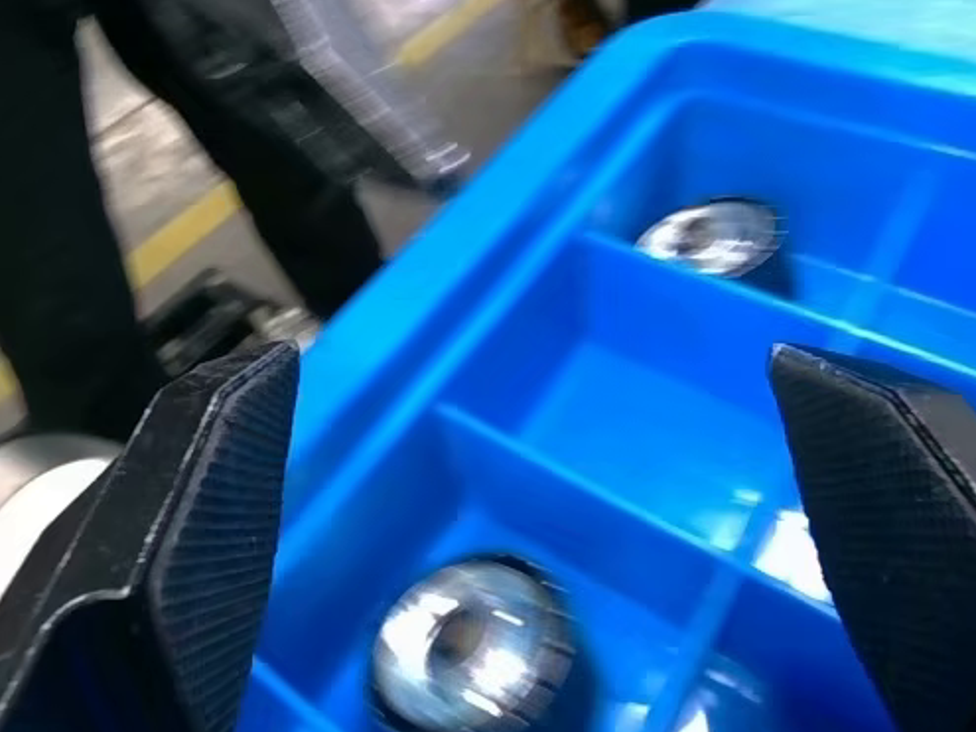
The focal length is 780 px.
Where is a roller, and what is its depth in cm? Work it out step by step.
Pixel: (468, 644)
Edges: (397, 731), (545, 583)
Apparent size = sqrt((545 - 397)^2 + (731 - 583)^2) = 209 px
Actual size ≈ 3.3 cm
Depth = focal length * actual size / apparent size = 780 * 3.3 / 209 = 12.3 cm
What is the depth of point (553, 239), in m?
0.162
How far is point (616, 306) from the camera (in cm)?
16.8
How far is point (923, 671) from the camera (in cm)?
6.9
